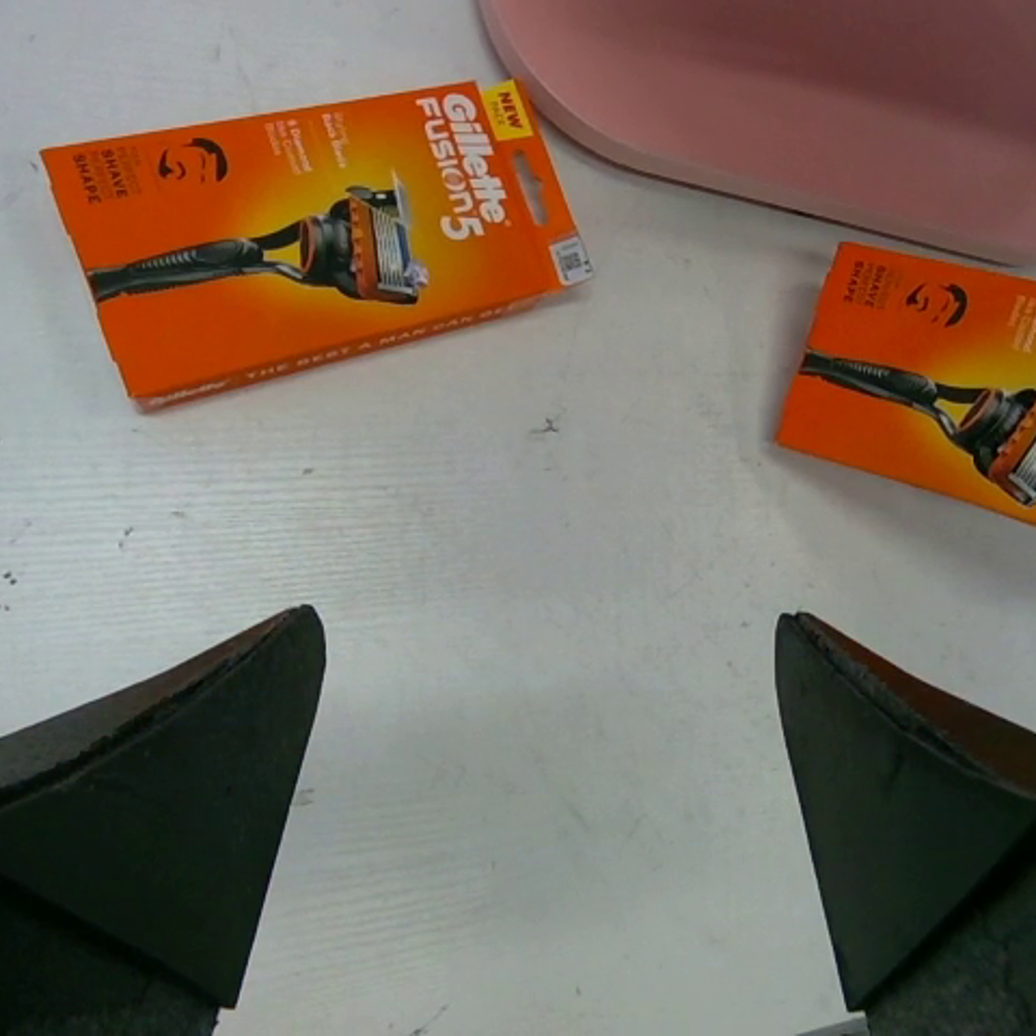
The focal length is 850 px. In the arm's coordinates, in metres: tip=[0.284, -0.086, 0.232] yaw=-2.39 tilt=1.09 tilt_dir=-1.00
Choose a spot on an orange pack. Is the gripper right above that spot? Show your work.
Orange pack: at (266, 247)
Where the gripper would land: (398, 652)
Offset right in the image ≈ -0.063 m
Offset up in the image ≈ 0.156 m
Image right, in the arm's axes = (cos(yaw), sin(yaw)) = (cos(-2.39), sin(-2.39)) = (-0.731, -0.683)
Image up, in the arm's axes = (-sin(yaw), cos(yaw)) = (0.683, -0.731)
Move = offset right * image right + offset up * image up = -0.063 * (-0.731, -0.683) + 0.156 * (0.683, -0.731) = (0.153, -0.071) m
New position = tip + move = (0.284, -0.086) + (0.153, -0.071) = (0.437, -0.157) m
Length of the move = sqrt(0.153^2 + (-0.071)^2) = 0.169 m
Lined up (within 0.02 m)? 0.169 >= 0.02, so no
